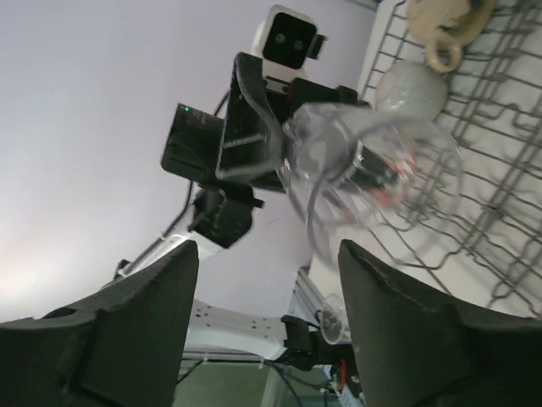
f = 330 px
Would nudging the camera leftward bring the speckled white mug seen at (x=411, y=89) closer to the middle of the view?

no

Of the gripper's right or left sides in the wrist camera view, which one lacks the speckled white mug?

left

